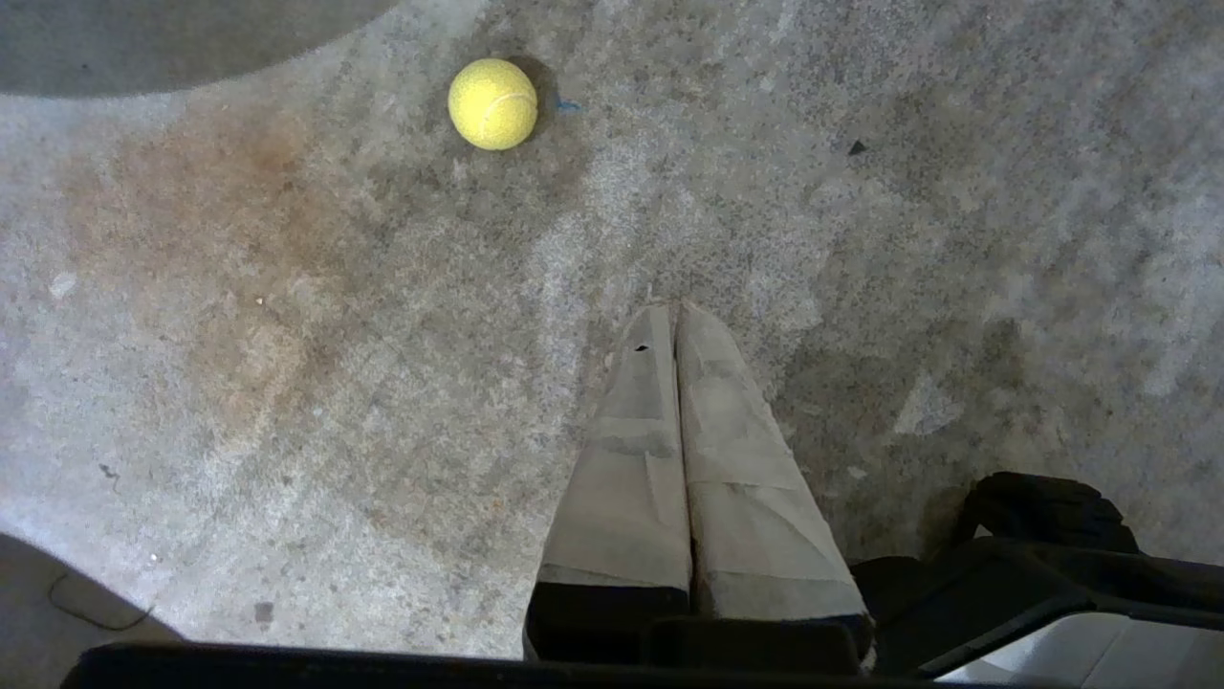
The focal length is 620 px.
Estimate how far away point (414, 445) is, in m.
0.557
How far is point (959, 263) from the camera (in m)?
0.522
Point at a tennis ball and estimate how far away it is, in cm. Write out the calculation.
Pixel: (491, 101)
Endpoints: (492, 59), (492, 149)
Size in pixels = 149 − 59 = 90 px
Physical size ≈ 6.3 cm
Distance from the camera = focal length × physical size / size in pixels = 620 × 6.3 / 90 = 43.4 cm
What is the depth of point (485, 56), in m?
0.501
